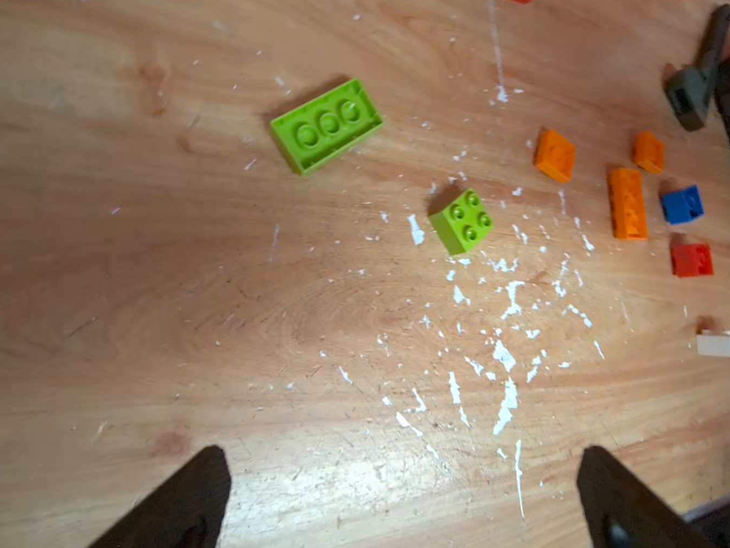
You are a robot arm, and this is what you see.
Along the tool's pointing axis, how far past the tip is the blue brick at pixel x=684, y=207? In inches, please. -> I'd say 11.4 in.
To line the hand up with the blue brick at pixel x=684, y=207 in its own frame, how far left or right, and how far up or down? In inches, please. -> The gripper should go 11.3 in right and 1.5 in down.
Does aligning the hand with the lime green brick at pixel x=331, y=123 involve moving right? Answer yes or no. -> no
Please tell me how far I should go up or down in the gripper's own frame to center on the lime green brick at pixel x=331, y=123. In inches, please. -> Nudge it 2.2 in up.
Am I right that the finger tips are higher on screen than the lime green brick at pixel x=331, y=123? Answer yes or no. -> No.
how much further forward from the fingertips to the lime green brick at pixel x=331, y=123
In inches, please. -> Estimated 6.8 in.
